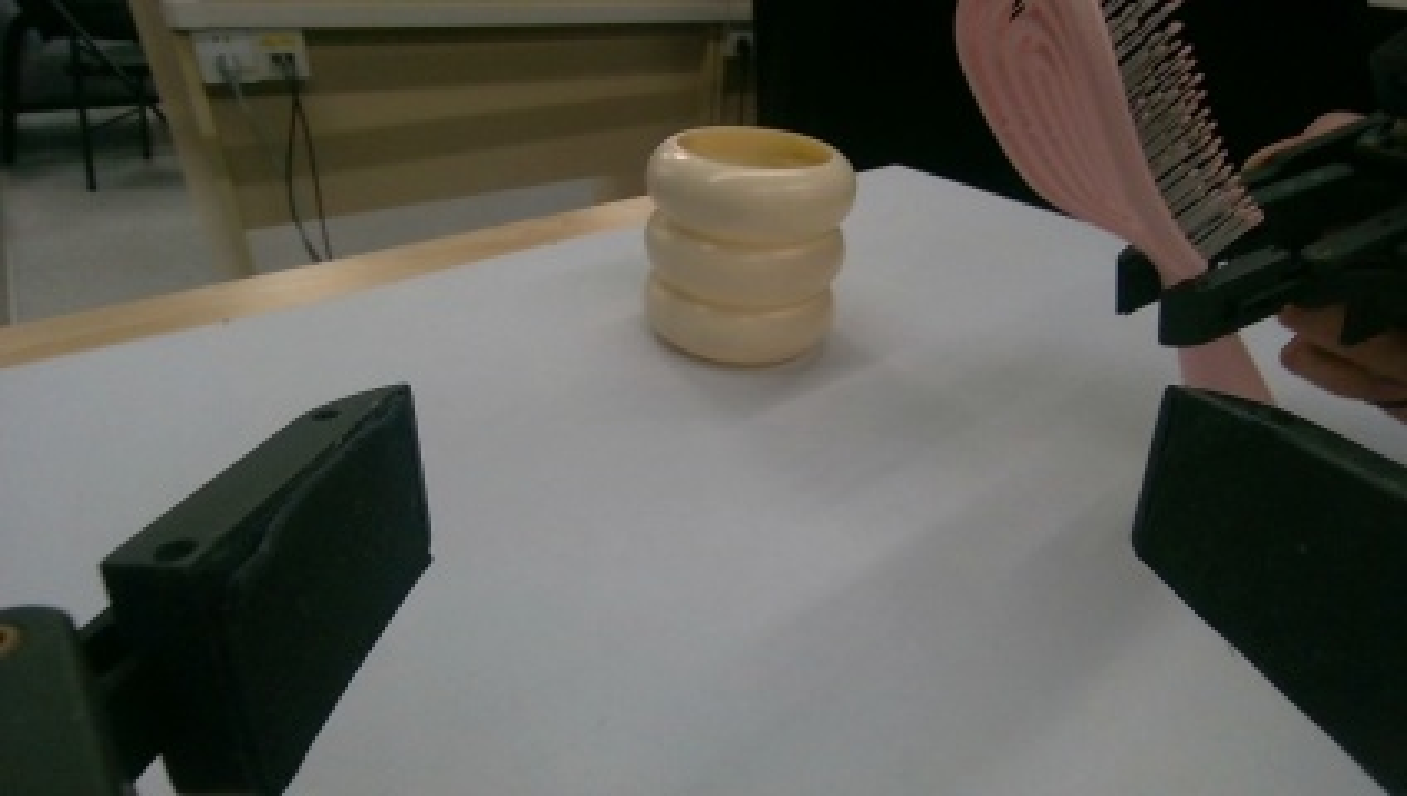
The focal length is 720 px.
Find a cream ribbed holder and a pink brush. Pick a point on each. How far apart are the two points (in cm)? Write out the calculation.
Cream ribbed holder: at (748, 187), depth ≈ 31.5 cm
Pink brush: at (1076, 64), depth ≈ 19.3 cm
Difference across the image ≈ 8.1 cm
Depth difference = 31.5 - 19.3 = 12.2 cm
Straight-line distance = √(difference across the image² + depth difference²) = √(8.1² + 12.2²) = 14.6 cm
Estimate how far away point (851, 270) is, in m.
0.483
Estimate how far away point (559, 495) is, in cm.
27.7
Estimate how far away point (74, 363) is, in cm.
33.6
